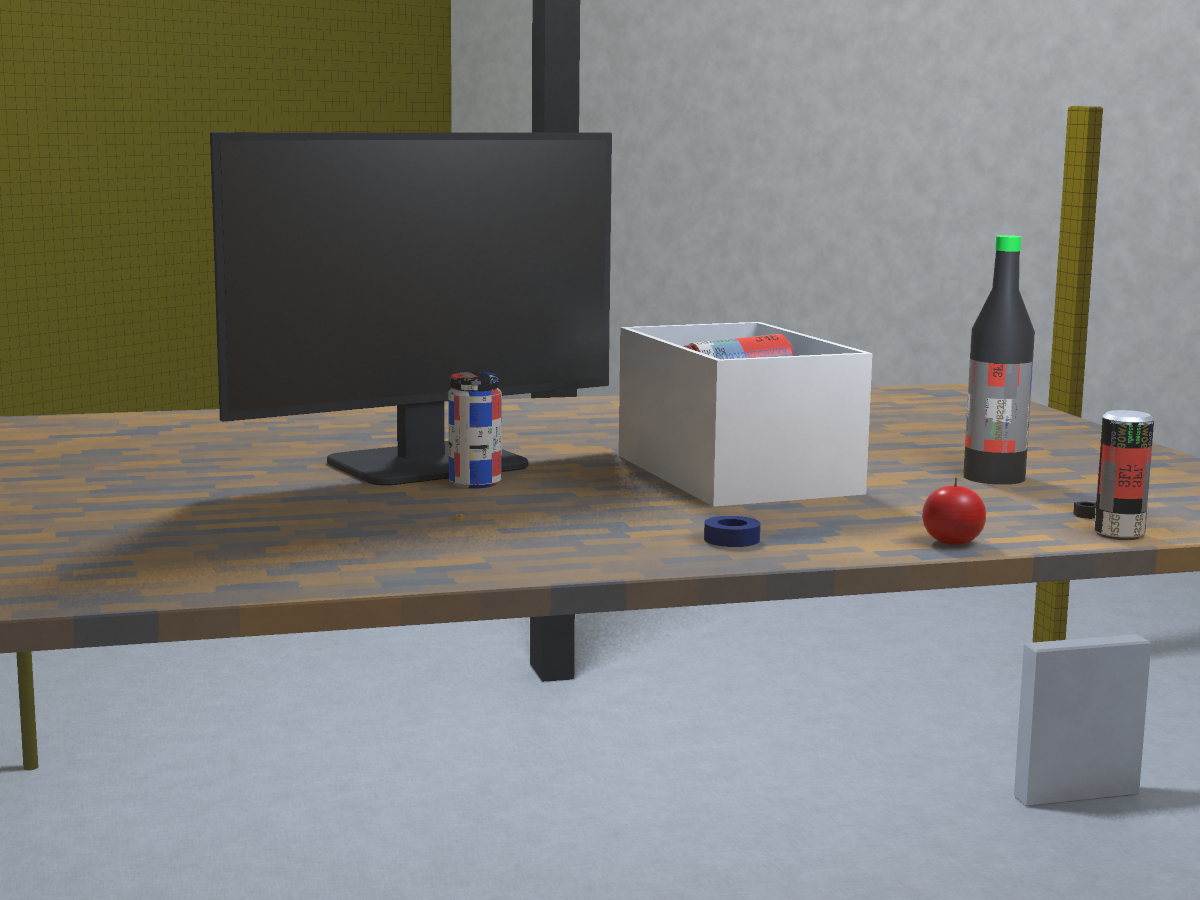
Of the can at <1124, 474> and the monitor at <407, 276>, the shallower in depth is the can.
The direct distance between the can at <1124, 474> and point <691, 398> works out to 0.50 m.
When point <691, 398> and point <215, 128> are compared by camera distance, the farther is point <215, 128>.
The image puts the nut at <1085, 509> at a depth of 1.90 m.
